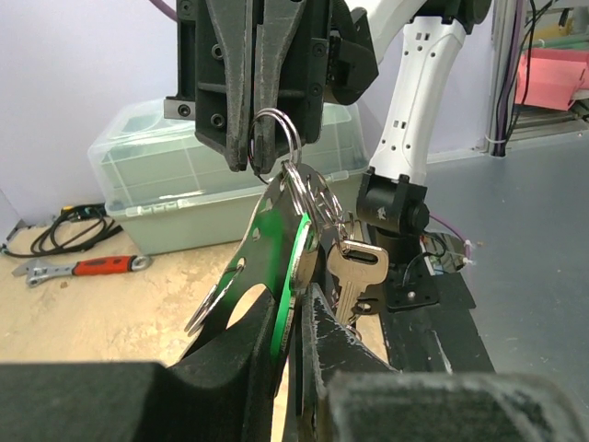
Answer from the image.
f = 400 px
the spot at pixel (471, 53) camera range	68.4 centimetres
the spot at pixel (73, 92) farther than the spot at pixel (511, 245) by	17.8 centimetres
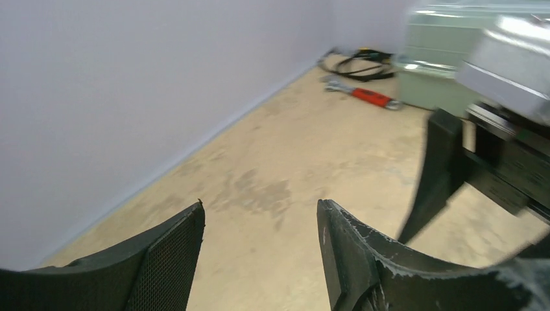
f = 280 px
the spot at pixel (151, 188) camera range	66.0 centimetres
the spot at pixel (291, 27) farther than the spot at pixel (398, 184) by	31.0 centimetres
